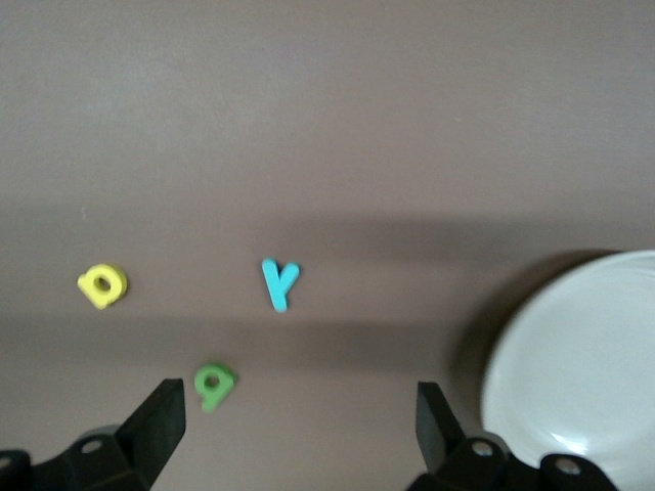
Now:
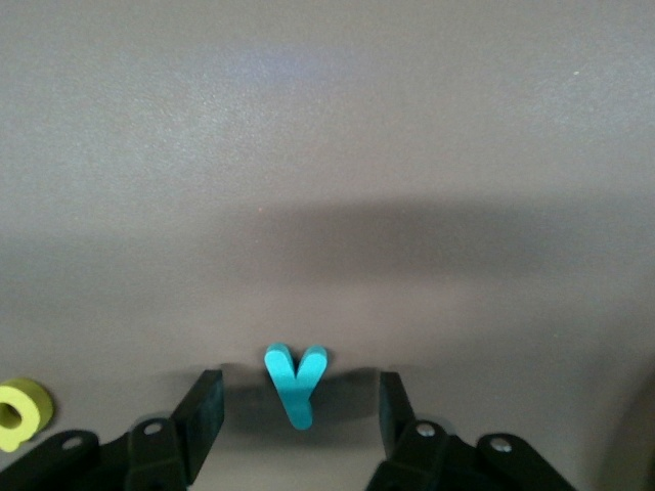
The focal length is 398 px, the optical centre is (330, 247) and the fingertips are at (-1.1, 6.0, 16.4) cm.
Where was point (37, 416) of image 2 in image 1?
[120, 288]
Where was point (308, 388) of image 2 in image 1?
[286, 286]
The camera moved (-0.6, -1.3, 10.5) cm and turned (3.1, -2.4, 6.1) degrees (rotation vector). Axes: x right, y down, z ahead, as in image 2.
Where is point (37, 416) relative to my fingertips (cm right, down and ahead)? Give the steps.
Match in image 1: (120, 288)
Lens distortion: small
With the camera's turn undone = (120, 288) rotated by (-3.1, 2.4, -6.1) degrees = (146, 330)
Shift in x = 146 - 37 = 109 px
Pixels from centre = 146 - 330 = -184 px
Depth = (focal length · move right - pixels from centre · move ahead) / shift = (398 · (-0.6) - (-184) · 10.5) / 109 = (-238.8 - (-1932)) / 109 = 1693.2 / 109 = 15.5 cm
Right of the camera ≈ -11.6 cm
Down from the camera ≈ 6.7 cm
Offset = (right, down, depth) - fingertips = (-11.6, 6.7, 15.5) - (-1.1, 6.0, 16.4) = (-10.5, 0.7, -0.9) cm
Between the fingers? no
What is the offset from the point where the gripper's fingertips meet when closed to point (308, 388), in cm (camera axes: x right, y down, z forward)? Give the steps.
Match in image 1: (286, 286)
Lens distortion: small
With the camera's turn undone = (286, 286) rotated by (-3.1, 2.4, -6.1) degrees = (308, 311)
Shift in y = 311 - 388 = -77 px
Pixels from centre = 311 - 247 = 64 px
Depth = (focal length · move down - pixels from centre · move ahead) / shift = (398 · (-1.3) - 64 · 10.5) / (-77) = (-517.4 - 672) / (-77) = -1189.4 / (-77) = 15.4 cm
Right of the camera = (x - centre x) · depth / focal length = (308 - 330) · 15.4 / 398 = -0.9 cm
Down from the camera = (y - centre y) · depth / focal length = (388 - 247) · 15.4 / 398 = 5.5 cm
Offset = (right, down, depth) - fingertips = (-0.9, 5.5, 15.4) - (-1.1, 6.0, 16.4) = (0.2, -0.5, -1.0) cm
Between the fingers? yes
